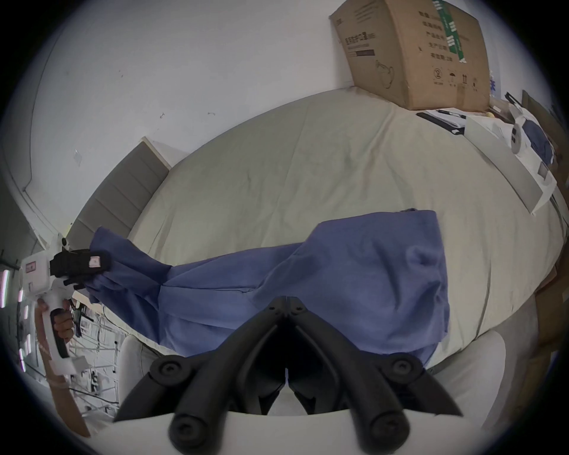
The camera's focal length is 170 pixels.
### Check: point (189, 204) nearer than 1000 mm to camera? (Y/N)
Y

### Tell me the distance from the viewpoint to point (225, 184). (Unit: mm) No need to be exact.
roughly 453 mm

### Measure the straight-line distance from point (217, 117) to point (239, 193). (Unit: mm) No need to be exact.
roughly 909 mm

### Range to point (421, 200), in mm? No need to be exact.
roughly 201 mm

### How far from point (177, 316) is point (225, 184), in mm? No need to be exact.
roughly 356 mm

### Distance between point (189, 204) and point (402, 123) please
(Unit: mm) No need to be exact.
roughly 678 mm

